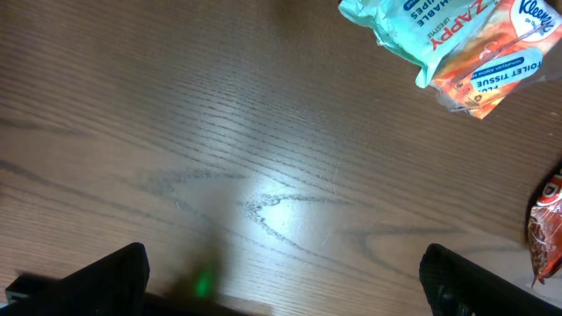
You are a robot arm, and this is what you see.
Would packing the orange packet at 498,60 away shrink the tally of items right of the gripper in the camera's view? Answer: yes
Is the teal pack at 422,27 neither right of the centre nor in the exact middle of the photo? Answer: no
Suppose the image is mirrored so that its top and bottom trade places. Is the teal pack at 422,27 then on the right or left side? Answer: right
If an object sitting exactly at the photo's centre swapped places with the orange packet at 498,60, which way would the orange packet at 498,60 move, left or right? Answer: left
